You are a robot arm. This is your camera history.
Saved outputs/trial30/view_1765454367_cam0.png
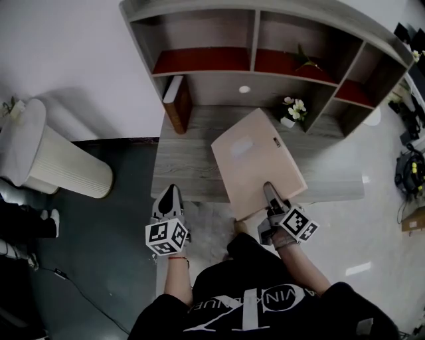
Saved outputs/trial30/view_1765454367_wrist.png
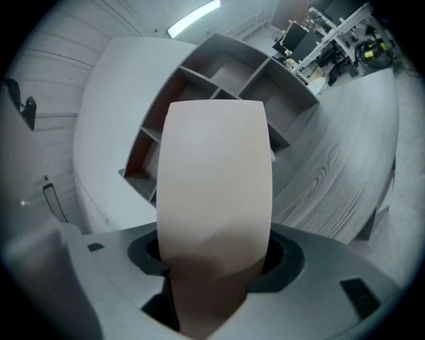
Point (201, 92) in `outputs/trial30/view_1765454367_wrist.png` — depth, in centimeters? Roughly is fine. About 42 centimetres from the camera.
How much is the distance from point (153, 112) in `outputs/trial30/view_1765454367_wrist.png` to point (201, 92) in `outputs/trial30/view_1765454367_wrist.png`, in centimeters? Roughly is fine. ~25 centimetres
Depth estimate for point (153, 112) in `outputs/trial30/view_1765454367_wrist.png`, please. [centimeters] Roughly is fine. Approximately 37 centimetres.
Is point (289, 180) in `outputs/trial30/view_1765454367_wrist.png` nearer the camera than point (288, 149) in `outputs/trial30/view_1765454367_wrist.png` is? Yes.
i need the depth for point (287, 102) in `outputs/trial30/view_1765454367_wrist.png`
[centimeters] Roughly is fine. Approximately 37 centimetres.
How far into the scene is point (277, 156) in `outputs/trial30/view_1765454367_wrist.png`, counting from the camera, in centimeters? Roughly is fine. Depth: 36 centimetres.
